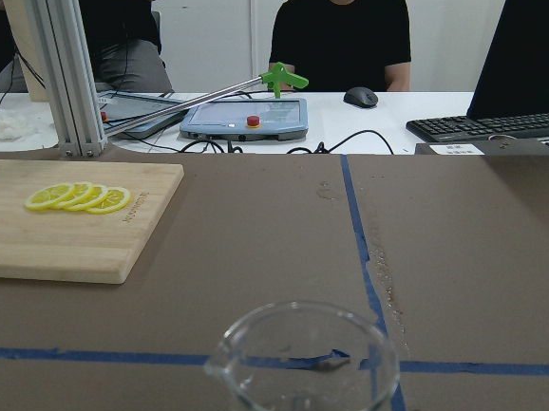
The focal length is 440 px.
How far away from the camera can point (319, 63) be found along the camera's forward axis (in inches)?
59.90

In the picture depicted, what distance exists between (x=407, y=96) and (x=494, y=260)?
92.6 cm

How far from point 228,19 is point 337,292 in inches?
89.29

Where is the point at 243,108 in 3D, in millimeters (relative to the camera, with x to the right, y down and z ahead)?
(-79, -247, 1114)

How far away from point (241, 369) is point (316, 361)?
5.1cm

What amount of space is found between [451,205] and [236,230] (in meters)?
0.270

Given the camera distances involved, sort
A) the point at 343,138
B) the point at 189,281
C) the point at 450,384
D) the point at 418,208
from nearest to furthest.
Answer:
the point at 450,384, the point at 189,281, the point at 418,208, the point at 343,138

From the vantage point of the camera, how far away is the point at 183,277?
1.419 ft

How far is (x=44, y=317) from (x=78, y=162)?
0.969 ft

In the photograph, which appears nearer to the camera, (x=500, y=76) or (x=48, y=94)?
(x=48, y=94)

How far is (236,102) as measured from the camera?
115.8 cm

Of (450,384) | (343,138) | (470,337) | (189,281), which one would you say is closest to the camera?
(450,384)

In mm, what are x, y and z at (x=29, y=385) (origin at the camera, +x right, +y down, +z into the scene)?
(-183, 135, 324)

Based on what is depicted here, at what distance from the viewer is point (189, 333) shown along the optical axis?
370 mm

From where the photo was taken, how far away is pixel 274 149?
95.9 centimetres

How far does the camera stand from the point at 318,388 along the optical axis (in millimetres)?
278

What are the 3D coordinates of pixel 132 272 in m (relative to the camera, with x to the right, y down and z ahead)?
(-0.142, 0.068, 0.438)

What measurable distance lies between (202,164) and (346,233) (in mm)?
261

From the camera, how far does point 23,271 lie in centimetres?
42.3

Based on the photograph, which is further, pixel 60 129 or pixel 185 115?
pixel 185 115

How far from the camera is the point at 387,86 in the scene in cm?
153.4

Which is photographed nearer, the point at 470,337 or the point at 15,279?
the point at 470,337

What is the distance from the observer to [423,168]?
64.1 cm
